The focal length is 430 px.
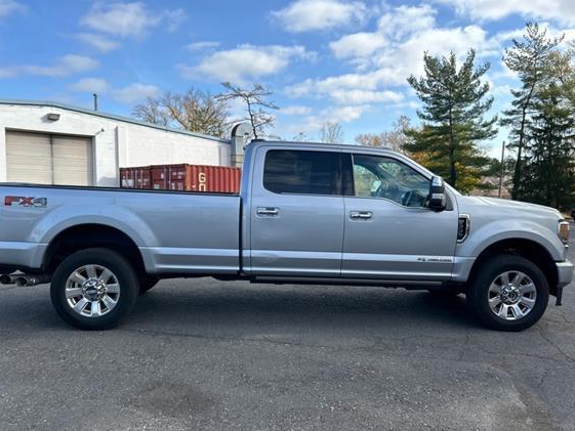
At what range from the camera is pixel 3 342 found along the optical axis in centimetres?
440

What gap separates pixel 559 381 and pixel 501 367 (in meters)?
0.44

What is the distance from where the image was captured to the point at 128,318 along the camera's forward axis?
5.15 meters

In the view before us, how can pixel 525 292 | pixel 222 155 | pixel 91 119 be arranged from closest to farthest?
pixel 525 292 < pixel 91 119 < pixel 222 155

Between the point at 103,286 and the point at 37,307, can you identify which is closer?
the point at 103,286

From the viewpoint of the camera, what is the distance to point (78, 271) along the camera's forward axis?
464cm

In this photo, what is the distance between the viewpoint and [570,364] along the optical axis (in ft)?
13.2

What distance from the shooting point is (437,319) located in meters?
5.26

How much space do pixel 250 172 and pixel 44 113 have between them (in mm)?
18285

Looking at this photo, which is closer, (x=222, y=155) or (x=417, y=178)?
(x=417, y=178)

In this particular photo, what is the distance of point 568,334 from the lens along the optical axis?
15.9 feet

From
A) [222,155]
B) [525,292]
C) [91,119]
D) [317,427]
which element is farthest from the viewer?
[222,155]

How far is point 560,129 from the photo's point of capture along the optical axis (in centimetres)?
3442

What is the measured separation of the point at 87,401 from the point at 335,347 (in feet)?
7.41

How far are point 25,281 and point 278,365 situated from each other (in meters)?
2.91

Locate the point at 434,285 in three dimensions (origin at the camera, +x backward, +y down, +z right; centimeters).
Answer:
(-484, 78, 164)

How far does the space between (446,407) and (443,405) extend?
0.10 ft

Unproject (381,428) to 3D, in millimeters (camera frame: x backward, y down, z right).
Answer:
(-2913, 1434, 634)

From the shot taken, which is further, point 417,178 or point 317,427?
point 417,178

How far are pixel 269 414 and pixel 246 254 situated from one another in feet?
6.39

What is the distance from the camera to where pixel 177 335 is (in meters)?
4.62

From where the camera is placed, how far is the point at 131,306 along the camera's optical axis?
470cm

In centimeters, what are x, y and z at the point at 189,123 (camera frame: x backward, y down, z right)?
(-5033, -1077, -1149)
